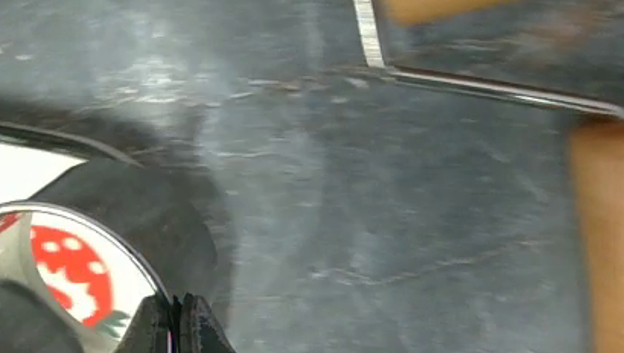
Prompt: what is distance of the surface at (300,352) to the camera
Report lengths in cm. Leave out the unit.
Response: 22

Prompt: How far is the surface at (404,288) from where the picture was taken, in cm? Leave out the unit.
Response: 21

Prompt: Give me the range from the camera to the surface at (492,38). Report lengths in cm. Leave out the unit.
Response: 19

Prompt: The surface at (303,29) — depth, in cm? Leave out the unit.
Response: 19

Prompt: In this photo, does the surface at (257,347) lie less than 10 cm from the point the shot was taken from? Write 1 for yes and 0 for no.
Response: 0

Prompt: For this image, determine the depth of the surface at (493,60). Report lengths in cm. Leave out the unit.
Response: 19

